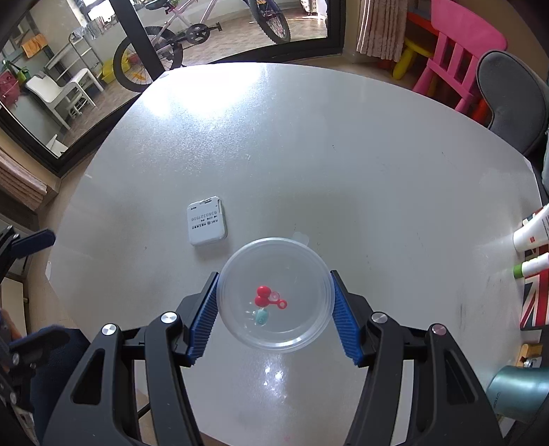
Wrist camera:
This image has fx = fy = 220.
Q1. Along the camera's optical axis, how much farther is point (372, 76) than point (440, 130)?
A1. Point (372, 76) sits 714 millimetres further back.

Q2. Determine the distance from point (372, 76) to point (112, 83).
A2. 2589 millimetres or so.

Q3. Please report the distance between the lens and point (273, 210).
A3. Around 214 millimetres.

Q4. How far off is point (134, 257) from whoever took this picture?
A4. Roughly 216 millimetres from the viewpoint.

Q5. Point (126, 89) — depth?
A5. About 1304 millimetres.

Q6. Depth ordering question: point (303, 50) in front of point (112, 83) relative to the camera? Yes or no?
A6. Yes

